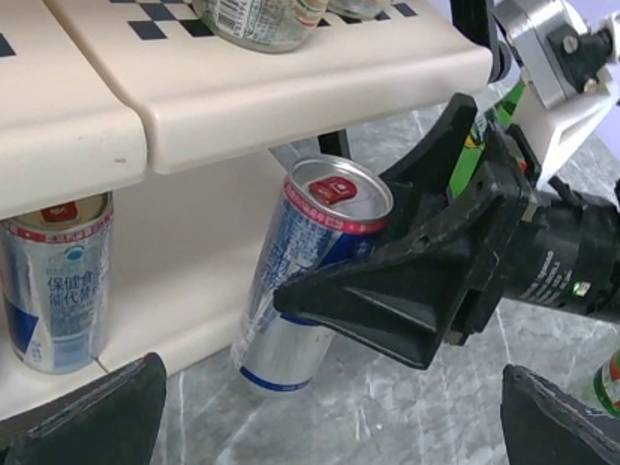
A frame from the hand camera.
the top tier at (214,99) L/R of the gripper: Left
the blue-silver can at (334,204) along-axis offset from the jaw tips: 12.1 cm
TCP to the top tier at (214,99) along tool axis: 12.6 cm
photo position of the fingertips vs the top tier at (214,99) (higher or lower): Lower
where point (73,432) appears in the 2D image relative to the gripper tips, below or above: Below
